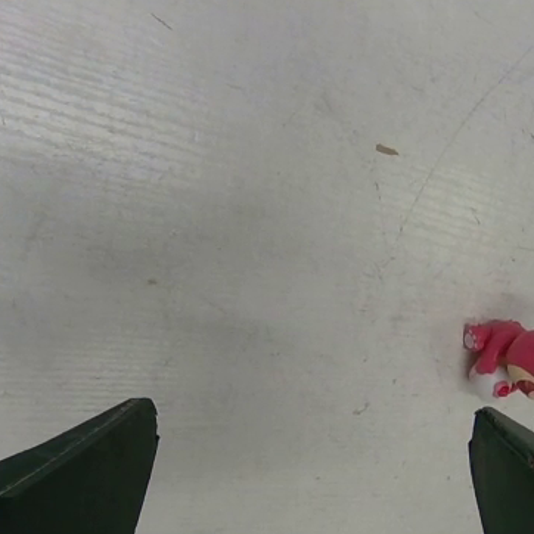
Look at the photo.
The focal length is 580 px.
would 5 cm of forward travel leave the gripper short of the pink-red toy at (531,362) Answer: Yes
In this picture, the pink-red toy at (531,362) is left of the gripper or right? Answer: Looks like right.
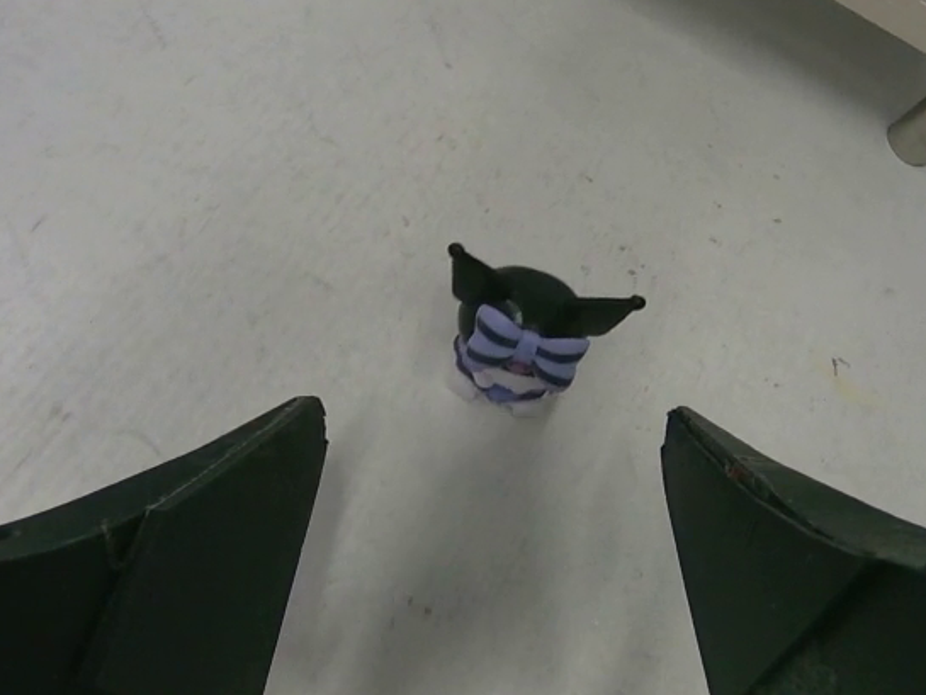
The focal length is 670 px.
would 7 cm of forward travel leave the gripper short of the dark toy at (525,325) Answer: No
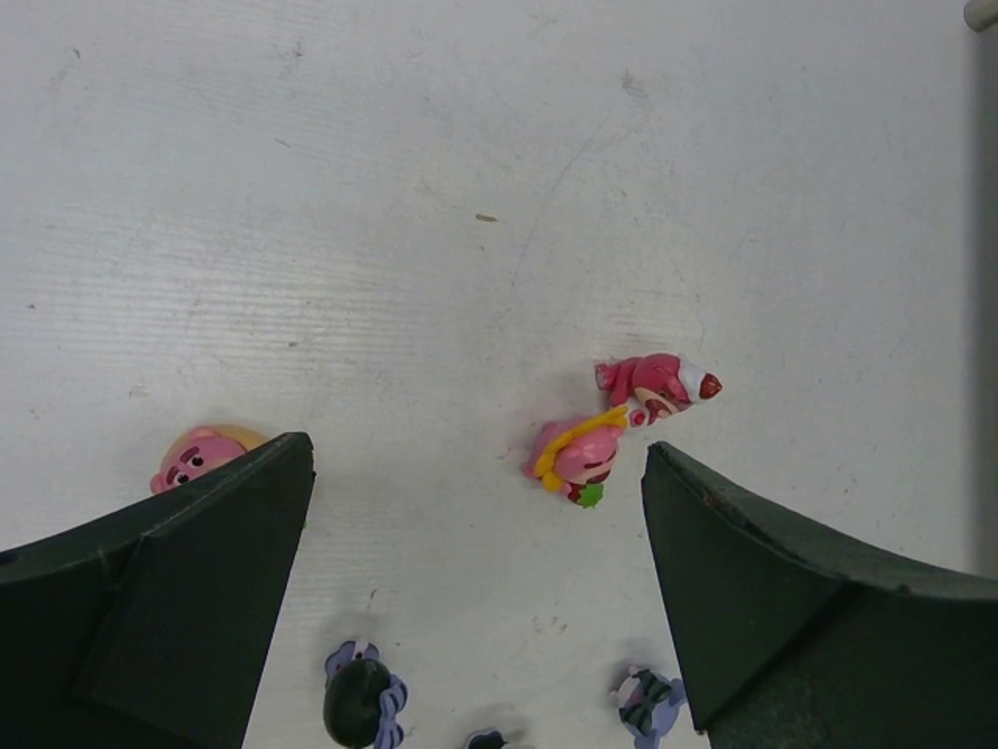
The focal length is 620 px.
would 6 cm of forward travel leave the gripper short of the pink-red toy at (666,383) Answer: Yes
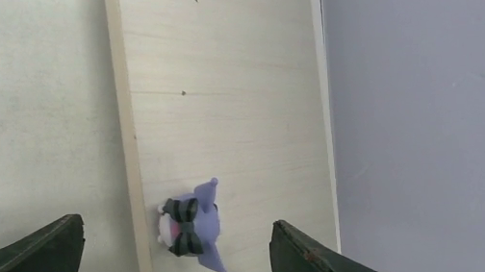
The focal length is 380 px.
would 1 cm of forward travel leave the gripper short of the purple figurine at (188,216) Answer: Yes
